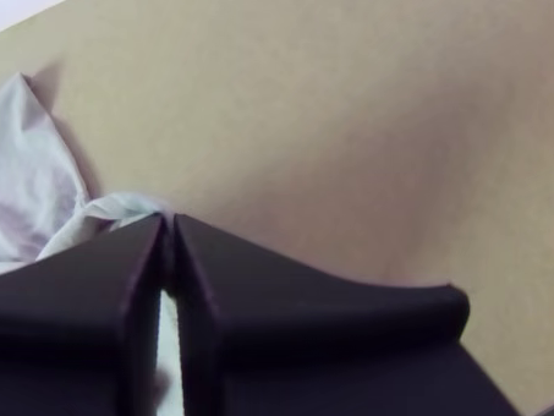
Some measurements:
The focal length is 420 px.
Estimate depth: the spot at <307, 234>. Measure in centimetres.

24.9cm

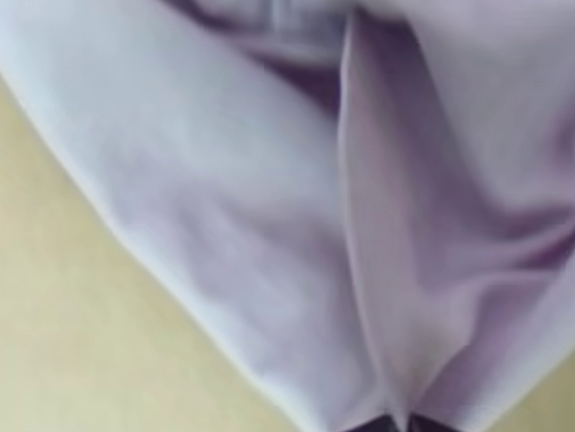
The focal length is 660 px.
Estimate depth: the t-shirt at <183, 146>. Measure in centimetres.

17.9cm

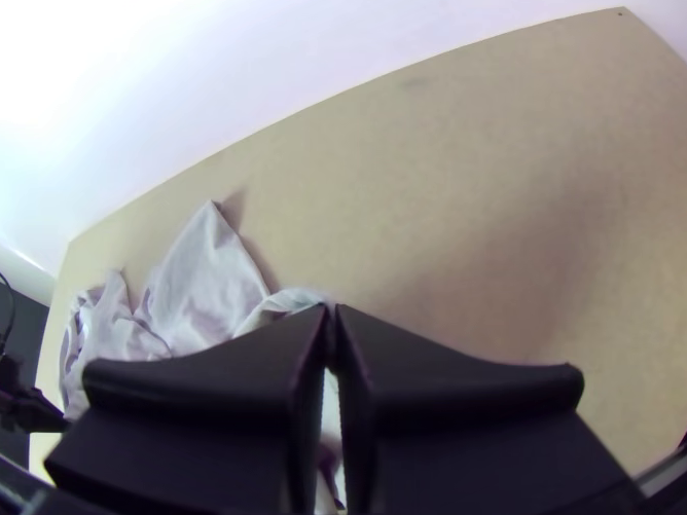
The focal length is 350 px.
Estimate depth: the spot at <181, 302>. Measure in centimetres.

36.9cm

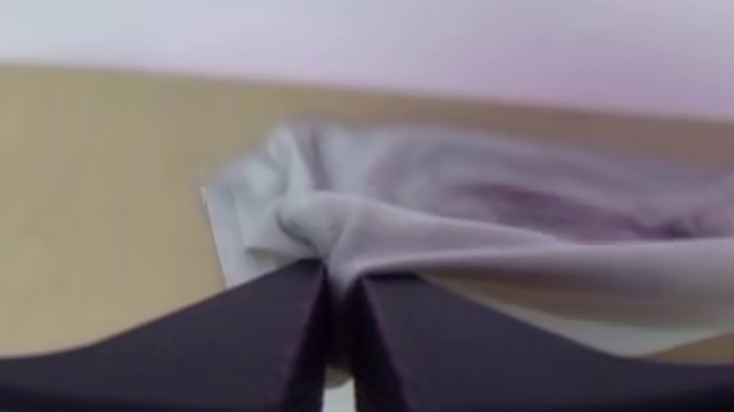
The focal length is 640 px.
Estimate depth: the spot at <634, 158>. Measure in centimetres.

54.5cm

